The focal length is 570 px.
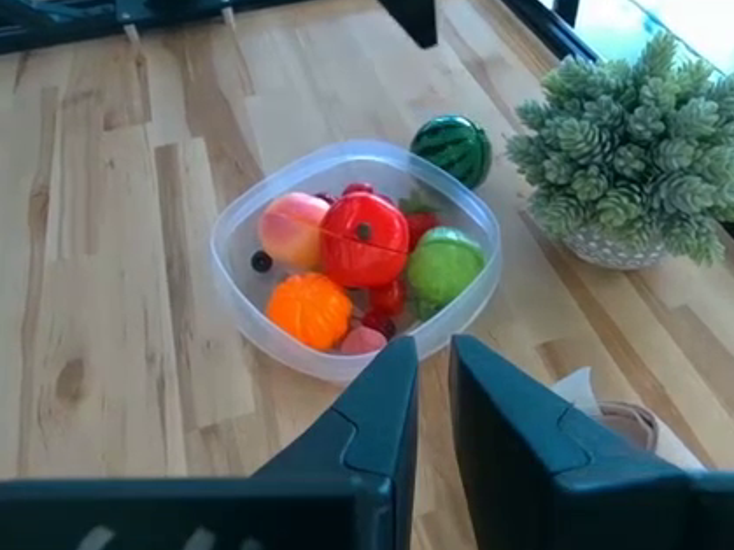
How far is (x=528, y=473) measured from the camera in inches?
2.53

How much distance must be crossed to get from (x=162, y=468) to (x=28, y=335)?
152 mm

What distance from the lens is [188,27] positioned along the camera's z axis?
2.273 ft

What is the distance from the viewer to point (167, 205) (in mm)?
487

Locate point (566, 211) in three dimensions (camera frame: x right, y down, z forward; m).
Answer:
(0.127, -0.041, 0.360)

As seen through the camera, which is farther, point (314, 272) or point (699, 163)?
point (314, 272)

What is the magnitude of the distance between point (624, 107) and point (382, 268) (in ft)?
0.59

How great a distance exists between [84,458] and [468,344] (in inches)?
12.69

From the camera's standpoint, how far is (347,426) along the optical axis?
70 mm

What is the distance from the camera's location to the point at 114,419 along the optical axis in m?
0.36

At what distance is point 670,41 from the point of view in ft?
1.13

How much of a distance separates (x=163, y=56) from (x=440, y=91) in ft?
1.05

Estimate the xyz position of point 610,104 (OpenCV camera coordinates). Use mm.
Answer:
(148, -104, 339)

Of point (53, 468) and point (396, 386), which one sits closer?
point (396, 386)

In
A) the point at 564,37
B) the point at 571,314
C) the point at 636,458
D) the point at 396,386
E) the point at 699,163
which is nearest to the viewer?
the point at 636,458

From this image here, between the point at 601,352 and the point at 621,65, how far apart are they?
0.620 ft

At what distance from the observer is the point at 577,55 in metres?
0.59

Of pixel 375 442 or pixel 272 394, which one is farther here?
pixel 272 394

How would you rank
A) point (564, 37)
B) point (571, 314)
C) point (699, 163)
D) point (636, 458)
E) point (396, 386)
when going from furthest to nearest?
point (564, 37)
point (571, 314)
point (699, 163)
point (396, 386)
point (636, 458)

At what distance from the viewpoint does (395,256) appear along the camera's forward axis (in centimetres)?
36.9

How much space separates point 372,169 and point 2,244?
305 mm

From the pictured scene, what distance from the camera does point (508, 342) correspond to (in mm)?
392

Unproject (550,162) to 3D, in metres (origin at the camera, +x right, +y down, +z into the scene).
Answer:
(0.116, -0.071, 0.354)
